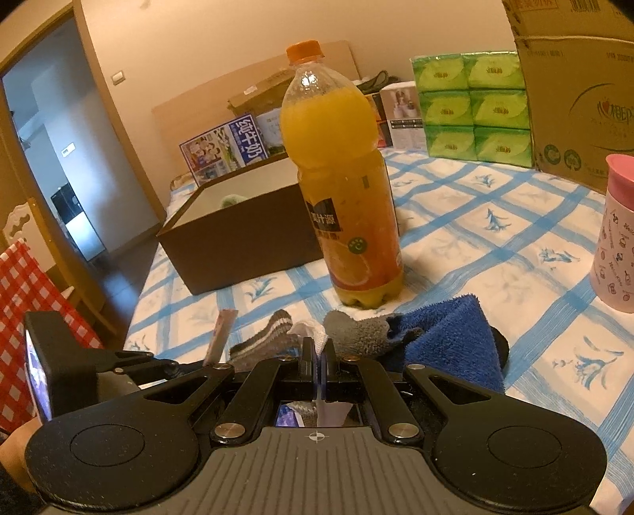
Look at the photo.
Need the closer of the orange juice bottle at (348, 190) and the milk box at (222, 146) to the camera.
The orange juice bottle.

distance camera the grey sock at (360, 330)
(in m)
Around 0.184 metres.

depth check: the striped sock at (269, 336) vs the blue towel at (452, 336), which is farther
The striped sock.

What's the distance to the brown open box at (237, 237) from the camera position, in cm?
Around 40.0 centimetres.

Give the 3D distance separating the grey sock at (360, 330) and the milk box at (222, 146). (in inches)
Around 37.9 inches.

